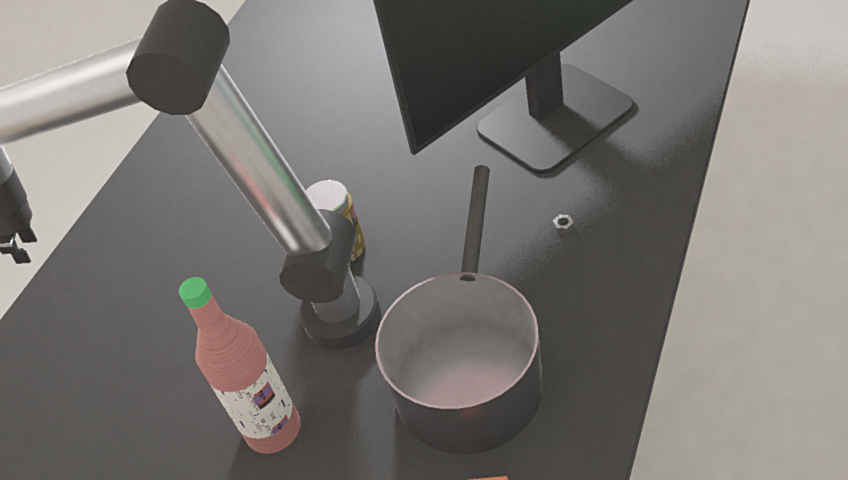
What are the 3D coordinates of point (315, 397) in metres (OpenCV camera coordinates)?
(-0.145, 0.211, 1.249)

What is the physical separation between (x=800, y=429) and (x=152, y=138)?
5.013ft

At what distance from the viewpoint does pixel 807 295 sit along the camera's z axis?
2328 millimetres

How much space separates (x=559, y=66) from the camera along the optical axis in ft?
4.82

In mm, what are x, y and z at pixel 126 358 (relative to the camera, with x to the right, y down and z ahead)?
(-430, 171, 1347)

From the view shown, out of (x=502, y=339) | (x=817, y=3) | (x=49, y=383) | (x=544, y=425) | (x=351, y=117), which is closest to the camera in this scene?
(x=544, y=425)

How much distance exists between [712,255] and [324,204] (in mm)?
1455

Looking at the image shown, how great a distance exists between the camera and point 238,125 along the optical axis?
103.2cm

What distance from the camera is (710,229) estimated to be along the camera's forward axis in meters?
2.52

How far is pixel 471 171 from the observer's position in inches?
58.19

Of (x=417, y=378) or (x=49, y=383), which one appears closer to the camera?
(x=417, y=378)

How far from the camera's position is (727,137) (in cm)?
272.5

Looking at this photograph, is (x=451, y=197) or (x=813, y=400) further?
(x=813, y=400)

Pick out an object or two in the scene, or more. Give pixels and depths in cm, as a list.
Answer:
- monitor (489, 58): 133.5 cm
- pot (463, 352): 125.2 cm

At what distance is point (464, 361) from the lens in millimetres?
1242

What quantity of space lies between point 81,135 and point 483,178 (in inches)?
93.24

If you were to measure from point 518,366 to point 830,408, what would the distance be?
1.22 meters

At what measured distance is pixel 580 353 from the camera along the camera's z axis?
1.23 meters
